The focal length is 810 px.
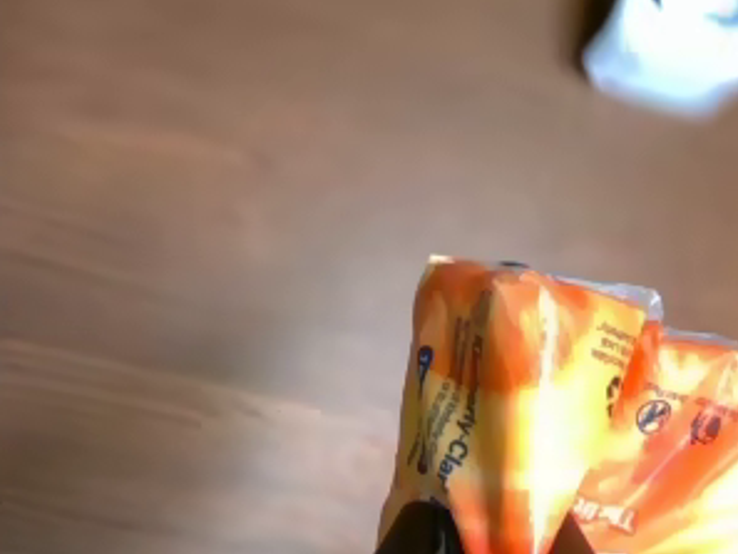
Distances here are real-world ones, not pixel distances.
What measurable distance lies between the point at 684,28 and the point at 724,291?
0.17 metres

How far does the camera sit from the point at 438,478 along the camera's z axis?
0.300 feet

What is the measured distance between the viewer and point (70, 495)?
1.330 ft

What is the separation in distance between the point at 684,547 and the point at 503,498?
3.3 cm

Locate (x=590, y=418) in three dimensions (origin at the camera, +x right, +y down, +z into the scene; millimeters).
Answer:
(25, 16, 89)

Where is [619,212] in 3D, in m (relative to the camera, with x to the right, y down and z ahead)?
(0.156, -0.040, 0.484)

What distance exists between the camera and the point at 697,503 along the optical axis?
0.328ft

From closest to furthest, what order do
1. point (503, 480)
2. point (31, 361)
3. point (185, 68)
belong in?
point (503, 480) → point (31, 361) → point (185, 68)

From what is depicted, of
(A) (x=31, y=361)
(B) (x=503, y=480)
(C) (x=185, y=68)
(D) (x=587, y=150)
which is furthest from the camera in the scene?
(D) (x=587, y=150)

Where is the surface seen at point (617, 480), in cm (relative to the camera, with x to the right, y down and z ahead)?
(3.1, 2.6, 9.9)

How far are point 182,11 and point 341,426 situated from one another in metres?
0.24

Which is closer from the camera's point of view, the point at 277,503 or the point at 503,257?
the point at 277,503

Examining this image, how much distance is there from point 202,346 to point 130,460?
6.4cm

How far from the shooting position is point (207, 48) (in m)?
0.45

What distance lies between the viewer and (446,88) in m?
0.47

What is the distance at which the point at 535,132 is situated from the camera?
1.576 feet

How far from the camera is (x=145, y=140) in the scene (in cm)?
43.6

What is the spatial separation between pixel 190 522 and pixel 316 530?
0.06 meters

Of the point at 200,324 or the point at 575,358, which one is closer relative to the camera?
the point at 575,358

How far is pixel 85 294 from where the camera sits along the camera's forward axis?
420mm

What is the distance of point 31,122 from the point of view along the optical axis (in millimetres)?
426

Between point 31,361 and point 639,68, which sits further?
point 639,68
